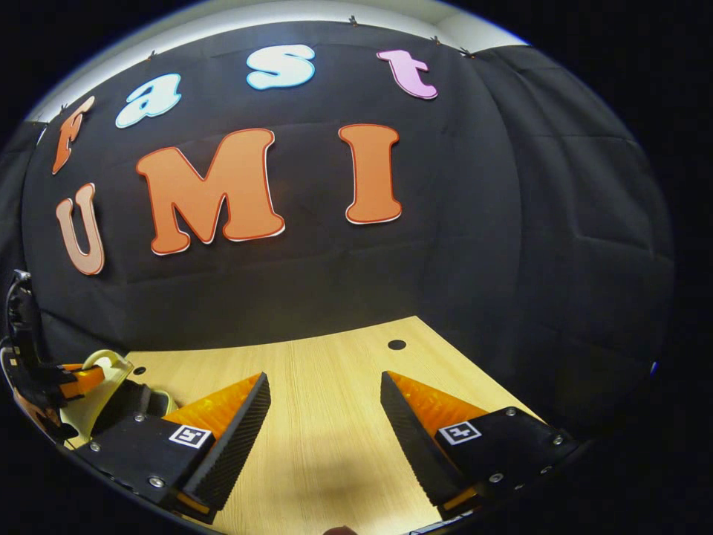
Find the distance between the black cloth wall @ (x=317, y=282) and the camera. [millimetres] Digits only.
631
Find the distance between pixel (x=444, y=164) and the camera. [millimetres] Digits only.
628
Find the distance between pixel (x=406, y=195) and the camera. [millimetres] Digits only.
623
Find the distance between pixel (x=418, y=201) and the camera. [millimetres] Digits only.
640
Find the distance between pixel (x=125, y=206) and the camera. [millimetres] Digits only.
373
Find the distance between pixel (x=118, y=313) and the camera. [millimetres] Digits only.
446
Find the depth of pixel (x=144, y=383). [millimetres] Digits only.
404
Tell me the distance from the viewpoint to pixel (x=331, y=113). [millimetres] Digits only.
480
